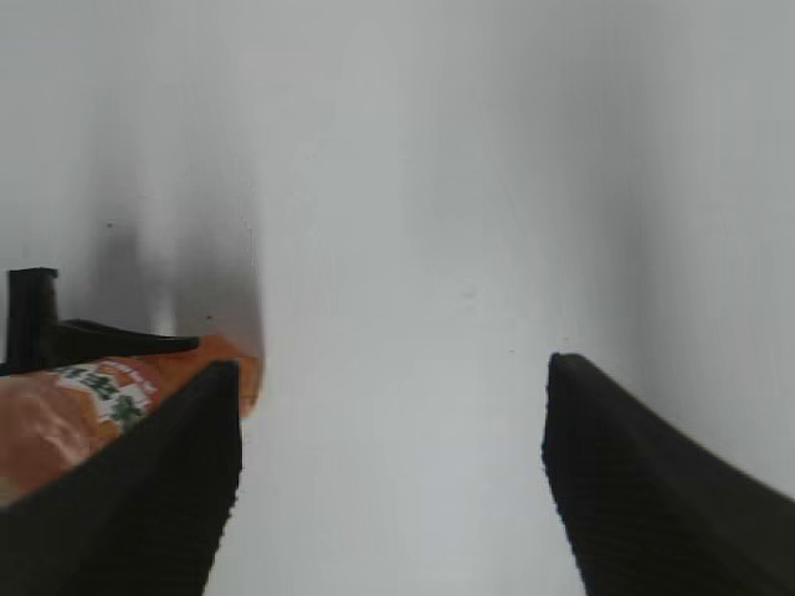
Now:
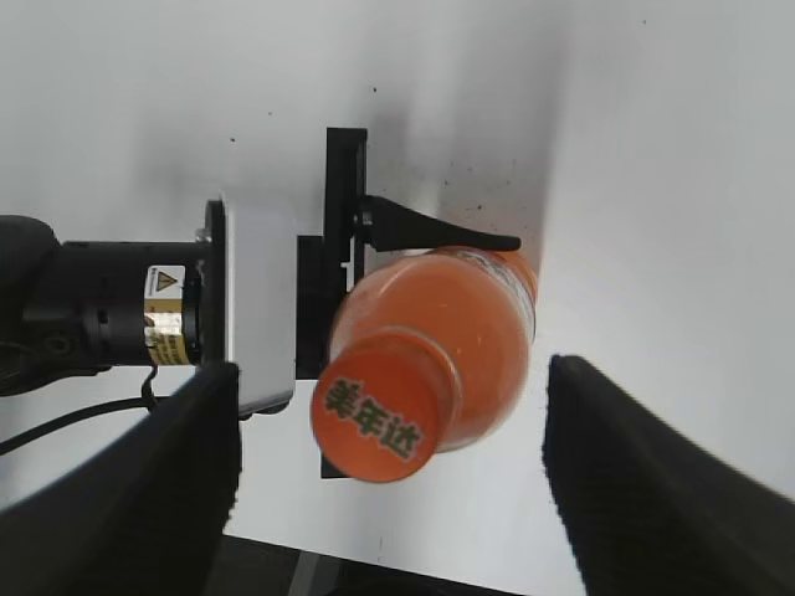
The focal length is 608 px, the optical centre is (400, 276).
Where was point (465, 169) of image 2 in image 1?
[192, 285]
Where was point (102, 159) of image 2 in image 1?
out of view
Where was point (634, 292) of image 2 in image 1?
[335, 375]
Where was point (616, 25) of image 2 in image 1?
[291, 161]
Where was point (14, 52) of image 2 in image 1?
out of view
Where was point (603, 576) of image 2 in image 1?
on the gripper
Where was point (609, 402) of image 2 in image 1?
on the gripper
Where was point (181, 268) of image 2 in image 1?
out of view
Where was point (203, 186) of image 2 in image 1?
out of view
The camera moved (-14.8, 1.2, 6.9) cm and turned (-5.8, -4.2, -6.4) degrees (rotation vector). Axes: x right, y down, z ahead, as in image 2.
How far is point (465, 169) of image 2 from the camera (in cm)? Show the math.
Match in image 1: (192, 285)
Lens distortion: small
Corrected for the turn = (192, 285) rotated by (5.8, 4.2, 6.4) degrees = (243, 203)
Parallax in x = 243 - 465 = -222 px
Pixels from centre = 243 - 400 = -157 px
Depth = (focal length · move right - pixels from centre · move ahead) / parallax = (608 · (-14.8) - (-157) · 6.9) / (-222) = (-8998.4 - (-1083.3)) / (-222) = -7915.1 / (-222) = 35.7 cm
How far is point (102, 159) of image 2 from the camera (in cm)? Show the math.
Match in image 1: out of view, so can't triangulate
Estimated depth ≈ 42.1 cm
